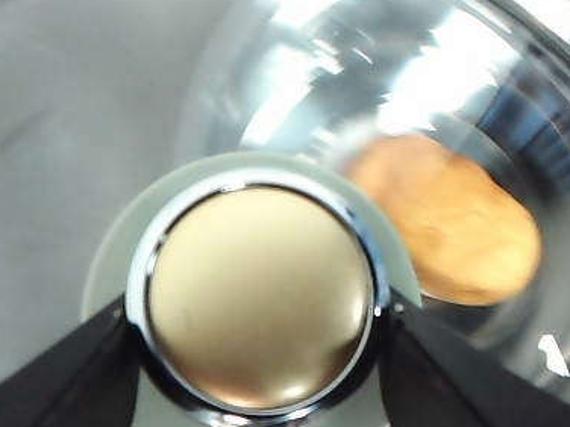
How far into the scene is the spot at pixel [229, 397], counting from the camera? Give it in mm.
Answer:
about 105 mm
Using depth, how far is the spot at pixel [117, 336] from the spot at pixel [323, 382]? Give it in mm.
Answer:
about 33 mm
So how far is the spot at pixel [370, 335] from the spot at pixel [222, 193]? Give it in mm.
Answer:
about 34 mm
